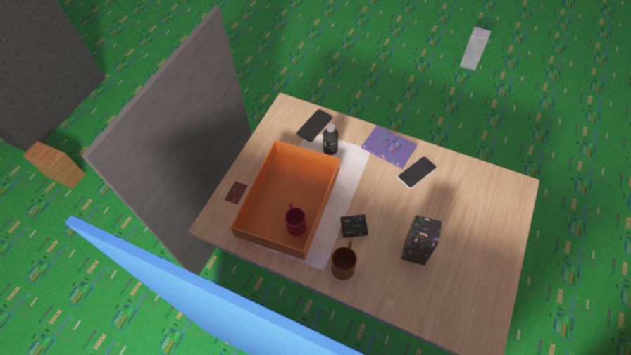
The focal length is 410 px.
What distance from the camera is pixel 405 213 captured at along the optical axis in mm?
1449

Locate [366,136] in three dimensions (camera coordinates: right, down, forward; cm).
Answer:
(20.4, -16.4, 162.8)

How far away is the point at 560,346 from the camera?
6.484 feet

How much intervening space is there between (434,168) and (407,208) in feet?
0.65

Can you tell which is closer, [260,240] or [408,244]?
[408,244]

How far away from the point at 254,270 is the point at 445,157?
1.19 meters

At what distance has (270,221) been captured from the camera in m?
1.44

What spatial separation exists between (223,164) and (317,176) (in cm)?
65.5

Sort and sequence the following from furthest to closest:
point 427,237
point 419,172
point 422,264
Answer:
point 419,172
point 422,264
point 427,237

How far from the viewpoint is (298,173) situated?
1537 mm

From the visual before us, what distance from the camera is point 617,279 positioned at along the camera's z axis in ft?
7.01

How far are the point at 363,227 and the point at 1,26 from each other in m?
2.23

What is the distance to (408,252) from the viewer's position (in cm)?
129.9

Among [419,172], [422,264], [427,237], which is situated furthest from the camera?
[419,172]

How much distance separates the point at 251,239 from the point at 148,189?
450mm

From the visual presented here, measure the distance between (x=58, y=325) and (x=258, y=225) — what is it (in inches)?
55.32

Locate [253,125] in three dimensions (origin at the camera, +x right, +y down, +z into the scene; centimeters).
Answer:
(-40.9, -34.9, 271.2)

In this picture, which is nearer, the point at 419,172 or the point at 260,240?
the point at 260,240

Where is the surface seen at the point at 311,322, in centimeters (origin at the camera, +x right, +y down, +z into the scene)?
(-1.9, 73.2, 205.4)

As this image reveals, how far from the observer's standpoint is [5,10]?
217.6cm

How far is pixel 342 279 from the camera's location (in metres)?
1.33

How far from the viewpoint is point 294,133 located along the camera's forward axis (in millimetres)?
1642
